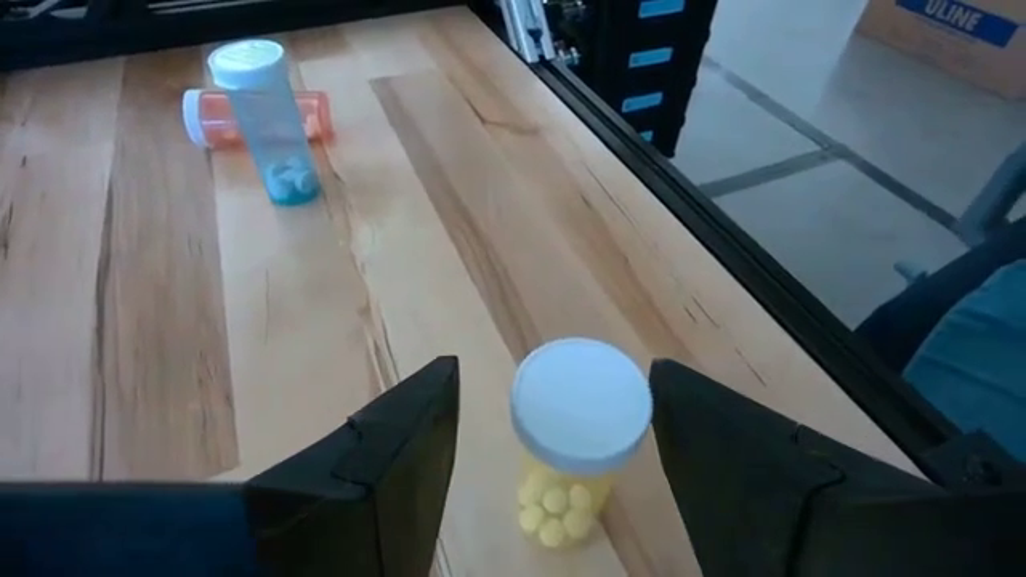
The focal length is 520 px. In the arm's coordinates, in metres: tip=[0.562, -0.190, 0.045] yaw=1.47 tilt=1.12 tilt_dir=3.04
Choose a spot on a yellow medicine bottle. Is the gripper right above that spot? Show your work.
Yellow medicine bottle: at (581, 420)
Going straight down, the gripper lands at: (564, 383)
Offset right in the picture ≈ 0.002 m
Offset up in the picture ≈ -0.015 m
Picture right, in the arm's axes = (cos(yaw), sin(yaw)) = (cos(1.47), sin(1.47)) = (0.101, 0.995)
Picture up, in the arm's axes = (-sin(yaw), cos(yaw)) = (-0.995, 0.101)
Move = offset right × picture right + offset up × picture up = 0.002 × (0.101, 0.995) + (-0.015) × (-0.995, 0.101) = (0.015, 0.000) m
Goal = tip + move = (0.562, -0.190) + (0.015, 0.000) = (0.577, -0.190) m
Length of the move = √(0.015² + 0.000²) = 0.015 m
Lined up (within 0.02 m)? 0.015 < 0.02, so yes
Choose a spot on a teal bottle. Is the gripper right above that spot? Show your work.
Teal bottle: at (257, 112)
Going straight down, the gripper lands at: (564, 383)
Offset right in the picture ≈ -0.109 m
Offset up in the picture ≈ 0.121 m
Picture right, in the arm's axes = (cos(yaw), sin(yaw)) = (cos(1.47), sin(1.47)) = (0.101, 0.995)
Picture up, in the arm's axes = (-sin(yaw), cos(yaw)) = (-0.995, 0.101)
Move = offset right × picture right + offset up × picture up = -0.109 × (0.101, 0.995) + 0.121 × (-0.995, 0.101) = (-0.131, -0.096) m
Goal = tip + move = (0.562, -0.190) + (-0.131, -0.096) = (0.431, -0.286) m
Length of the move = √((-0.131)² + (-0.096)²) = 0.162 m
Lined up (within 0.02 m)? 0.162 ≥ 0.02, so no
